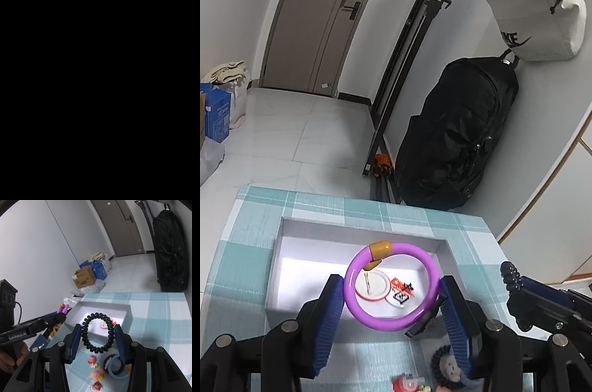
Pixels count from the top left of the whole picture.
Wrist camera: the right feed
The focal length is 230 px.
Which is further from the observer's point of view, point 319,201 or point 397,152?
point 397,152

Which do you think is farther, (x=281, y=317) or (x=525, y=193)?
(x=525, y=193)

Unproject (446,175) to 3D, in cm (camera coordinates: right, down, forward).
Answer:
(12.0, -5.1, 55.2)

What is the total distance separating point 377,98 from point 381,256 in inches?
90.97

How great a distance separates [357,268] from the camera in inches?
4.56

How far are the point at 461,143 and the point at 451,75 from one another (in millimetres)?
191

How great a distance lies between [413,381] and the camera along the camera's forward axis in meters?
0.158

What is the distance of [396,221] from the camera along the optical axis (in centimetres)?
35.6

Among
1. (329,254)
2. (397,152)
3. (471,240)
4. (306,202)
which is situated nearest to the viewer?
(329,254)

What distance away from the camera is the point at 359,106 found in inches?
88.76

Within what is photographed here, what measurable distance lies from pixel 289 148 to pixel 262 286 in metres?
1.183

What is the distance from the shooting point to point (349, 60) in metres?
2.038

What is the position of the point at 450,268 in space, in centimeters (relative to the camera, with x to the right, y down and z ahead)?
(6.0, 7.8, 23.8)

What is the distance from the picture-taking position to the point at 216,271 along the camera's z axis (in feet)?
0.580

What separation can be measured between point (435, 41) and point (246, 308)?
127.7 centimetres

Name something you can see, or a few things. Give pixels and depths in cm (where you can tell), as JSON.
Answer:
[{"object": "box", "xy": [306, 276], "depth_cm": 22.4}, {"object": "purple ring", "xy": [391, 287]}, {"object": "disc", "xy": [372, 287], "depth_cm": 24.1}, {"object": "table", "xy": [248, 239], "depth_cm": 22.7}, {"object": "bag", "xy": [459, 137], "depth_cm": 49.6}]

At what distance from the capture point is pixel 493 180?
0.554 m

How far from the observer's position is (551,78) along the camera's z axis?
38.9 centimetres
